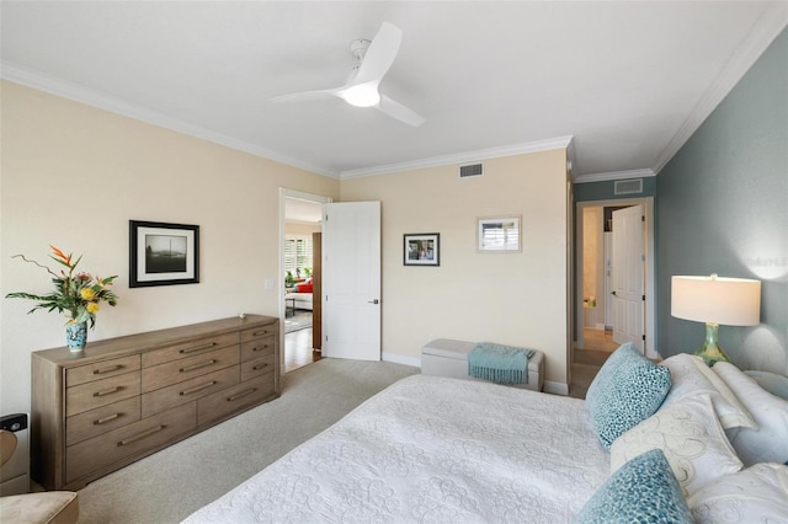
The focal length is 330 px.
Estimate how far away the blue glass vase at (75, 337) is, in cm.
216.6
